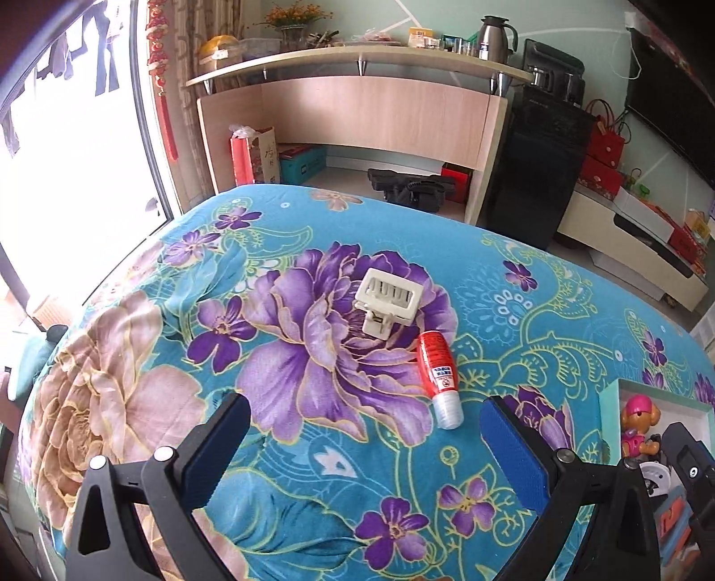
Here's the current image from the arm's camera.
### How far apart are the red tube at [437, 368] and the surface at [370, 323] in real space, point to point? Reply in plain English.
About 6.6 cm.

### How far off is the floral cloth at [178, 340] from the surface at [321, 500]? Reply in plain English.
Just about 17.9 cm.

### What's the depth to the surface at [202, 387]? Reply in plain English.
The depth is 18.2 cm.

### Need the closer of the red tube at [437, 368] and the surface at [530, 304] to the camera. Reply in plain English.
The nearer one is the red tube at [437, 368].

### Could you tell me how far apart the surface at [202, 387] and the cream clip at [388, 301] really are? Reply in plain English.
Best guess: 16.5 cm.

